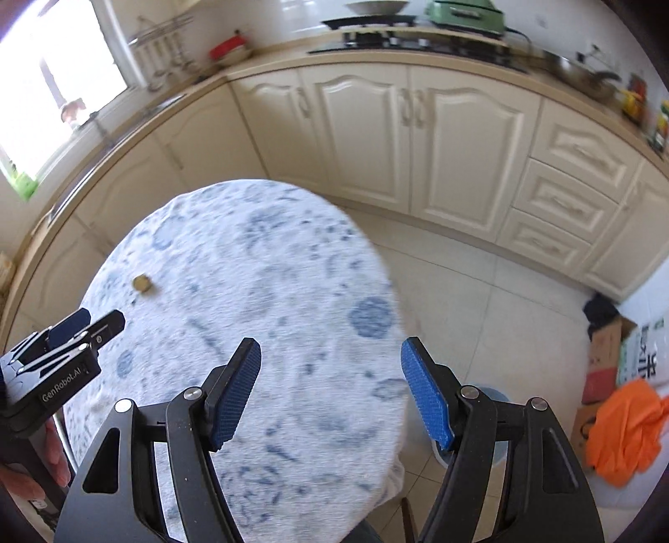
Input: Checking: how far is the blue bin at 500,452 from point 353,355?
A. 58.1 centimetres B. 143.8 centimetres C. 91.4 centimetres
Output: A.
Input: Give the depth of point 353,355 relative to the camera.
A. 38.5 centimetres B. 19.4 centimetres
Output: B.
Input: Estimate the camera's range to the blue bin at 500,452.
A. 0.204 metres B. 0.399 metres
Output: B.
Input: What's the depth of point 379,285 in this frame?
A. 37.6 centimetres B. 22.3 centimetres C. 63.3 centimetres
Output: B.
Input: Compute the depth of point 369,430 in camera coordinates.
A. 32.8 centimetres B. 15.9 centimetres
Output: B.
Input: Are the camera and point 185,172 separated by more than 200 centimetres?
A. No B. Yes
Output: A.
